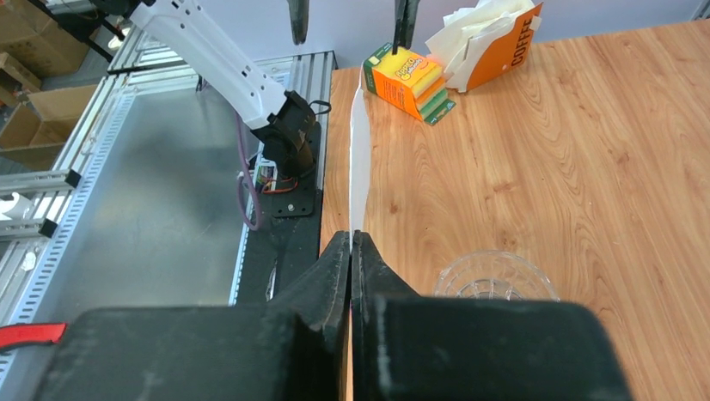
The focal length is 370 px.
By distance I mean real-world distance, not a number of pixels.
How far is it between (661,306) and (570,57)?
17.86 inches

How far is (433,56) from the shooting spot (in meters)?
0.628

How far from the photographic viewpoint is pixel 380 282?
0.303ft

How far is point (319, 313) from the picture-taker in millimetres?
72

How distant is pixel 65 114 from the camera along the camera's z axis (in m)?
1.161

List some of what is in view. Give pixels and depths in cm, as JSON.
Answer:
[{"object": "dripper", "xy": [496, 276], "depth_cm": 49.5}, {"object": "filter packet", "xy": [498, 42], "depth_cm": 60.6}, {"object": "orange sponge pack", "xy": [410, 82], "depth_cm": 61.5}]

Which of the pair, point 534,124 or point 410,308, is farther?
point 534,124

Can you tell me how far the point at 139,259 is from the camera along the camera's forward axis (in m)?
0.606

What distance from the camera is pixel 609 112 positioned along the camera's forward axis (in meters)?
0.598

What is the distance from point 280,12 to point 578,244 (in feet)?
2.175

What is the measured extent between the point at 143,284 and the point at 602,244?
67.8 cm

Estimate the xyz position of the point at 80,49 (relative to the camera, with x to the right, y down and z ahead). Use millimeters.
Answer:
(-1934, -1066, 2547)

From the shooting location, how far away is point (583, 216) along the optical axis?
1.697 ft

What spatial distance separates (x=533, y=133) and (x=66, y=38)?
10.088ft

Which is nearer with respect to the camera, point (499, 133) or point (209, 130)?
point (499, 133)

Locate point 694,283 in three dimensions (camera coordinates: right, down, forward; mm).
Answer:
(414, 102, 451)

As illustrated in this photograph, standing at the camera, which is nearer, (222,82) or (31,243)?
(222,82)

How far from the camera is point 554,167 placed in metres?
0.564
